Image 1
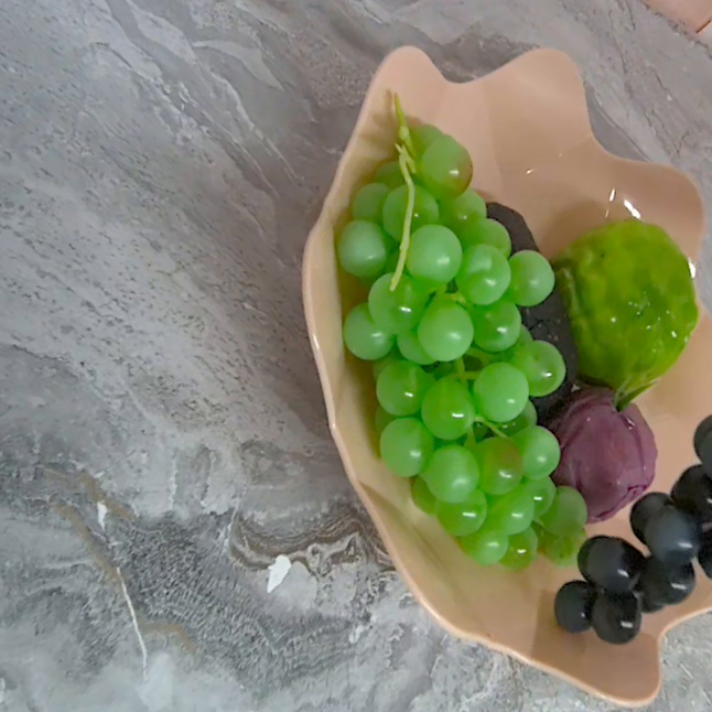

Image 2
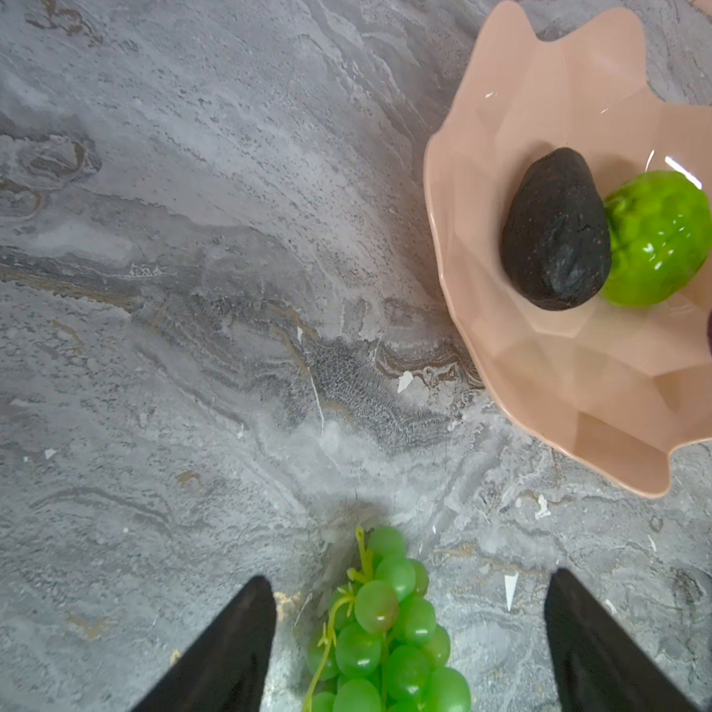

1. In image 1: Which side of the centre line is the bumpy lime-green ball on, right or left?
Right.
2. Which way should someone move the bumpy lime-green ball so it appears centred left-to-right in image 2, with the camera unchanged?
Left.
